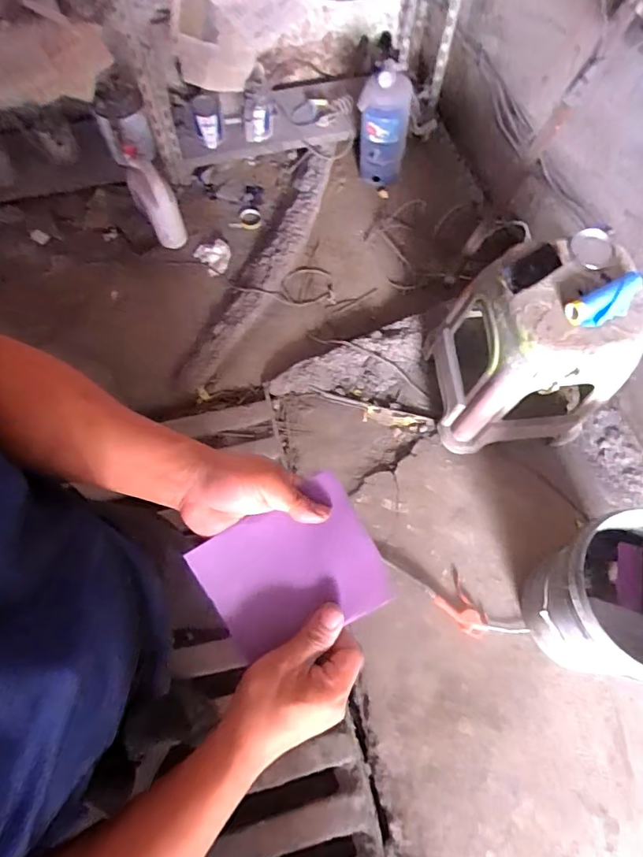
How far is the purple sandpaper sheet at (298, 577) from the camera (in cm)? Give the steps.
Opposite edges: (218, 615), (366, 531)
Physical span ≈ 13.7 cm
Apparent span = √((366 - 218)² + (615 - 531)²) = 170 px
Focal length ≈ 500 px
Depth = focal length × physical span / apparent span = 500 × 13.7 / 170 = 40.3 cm
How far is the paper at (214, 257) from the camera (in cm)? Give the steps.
Opposite edges: (199, 245), (225, 273)
Physical span ≈ 13.3 cm
Apparent span = √((225 - 199)² + (273 - 245)²) = 38 px
Depth = focal length × physical span / apparent span = 500 × 13.3 / 38 = 175.0 cm
